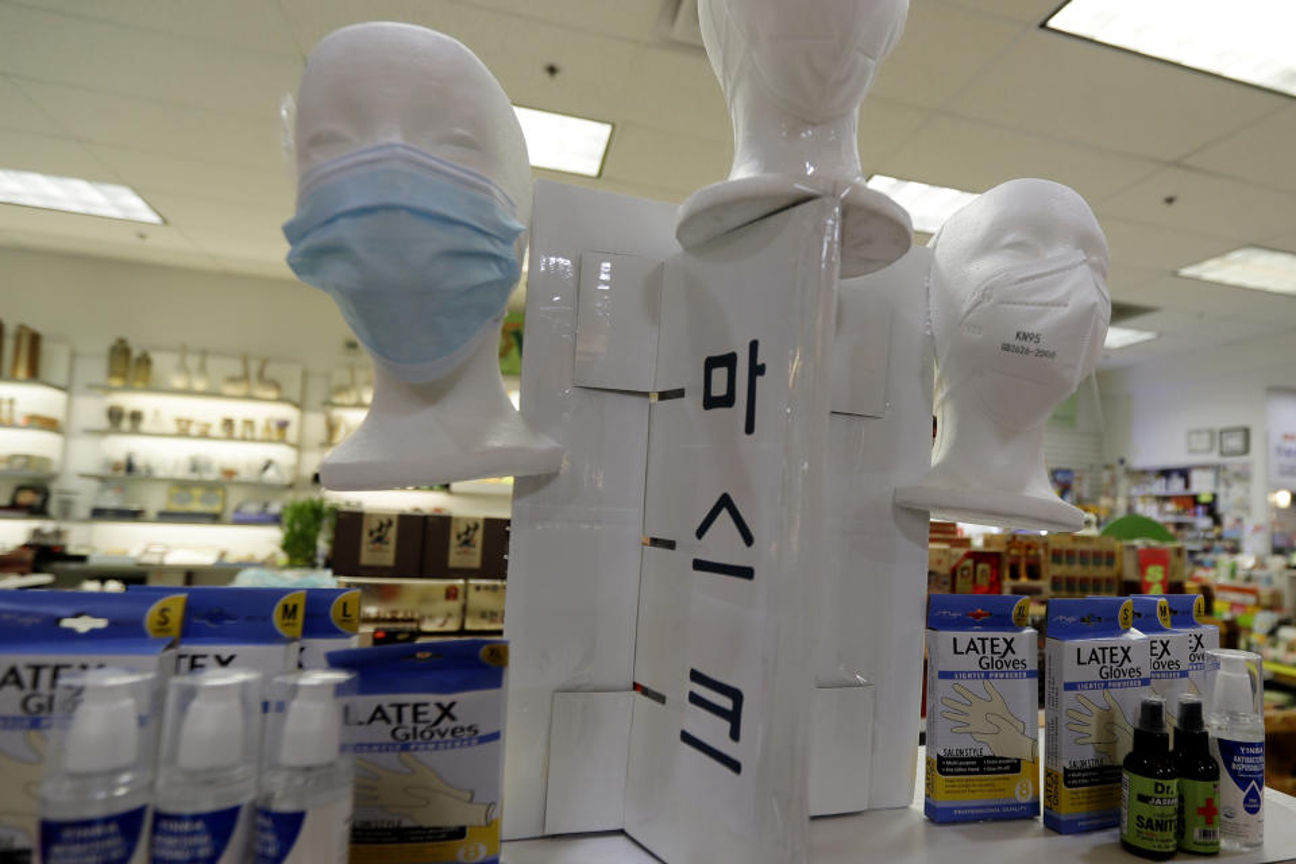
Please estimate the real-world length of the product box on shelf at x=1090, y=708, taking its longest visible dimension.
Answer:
183mm
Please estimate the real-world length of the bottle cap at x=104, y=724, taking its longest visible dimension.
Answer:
50mm
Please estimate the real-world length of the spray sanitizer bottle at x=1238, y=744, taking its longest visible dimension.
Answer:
149mm
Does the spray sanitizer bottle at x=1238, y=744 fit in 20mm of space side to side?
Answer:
no
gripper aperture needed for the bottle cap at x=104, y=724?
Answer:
33mm
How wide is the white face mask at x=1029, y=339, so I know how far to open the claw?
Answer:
157mm
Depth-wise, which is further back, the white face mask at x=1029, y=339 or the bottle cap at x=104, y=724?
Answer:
the white face mask
